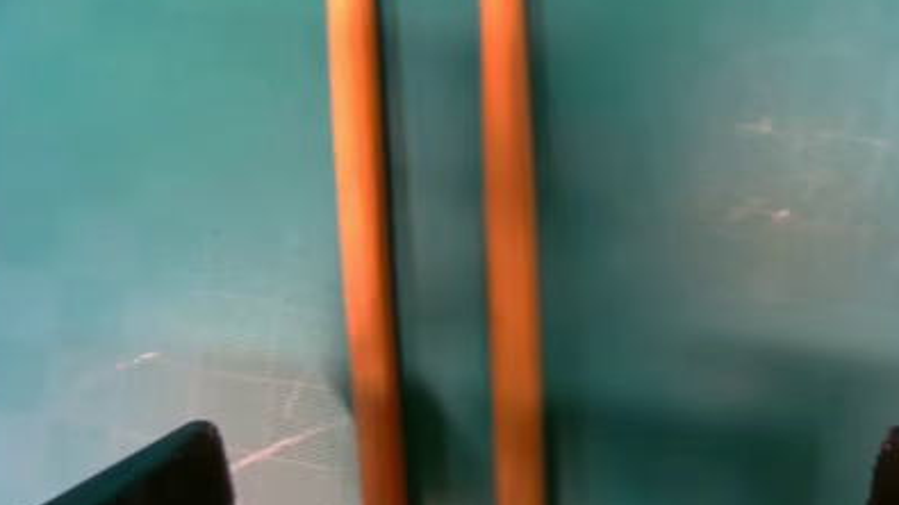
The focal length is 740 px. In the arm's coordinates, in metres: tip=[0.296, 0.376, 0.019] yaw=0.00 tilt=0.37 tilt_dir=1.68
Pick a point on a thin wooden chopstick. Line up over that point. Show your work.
Thin wooden chopstick: at (358, 128)
Spot straight below the gripper: (550, 417)
Gap right in the picture ≈ -0.030 m
Gap up in the picture ≈ 0.044 m
Picture right, in the arm's axes = (cos(yaw), sin(yaw)) = (cos(0.00), sin(0.00)) = (1.000, 0.000)
Picture up, in the arm's axes = (-sin(yaw), cos(yaw)) = (0.000, 1.000)
Move = gap right × picture right + gap up × picture up = -0.030 × (1.000, 0.000) + 0.044 × (0.000, 1.000) = (-0.030, 0.044) m
Goal = tip + move = (0.296, 0.376) + (-0.030, 0.044) = (0.266, 0.420) m
Distance to move = √((-0.030)² + 0.044²) = 0.053 m
Already lined up (within 0.02 m)? 0.053 ≥ 0.02, so no
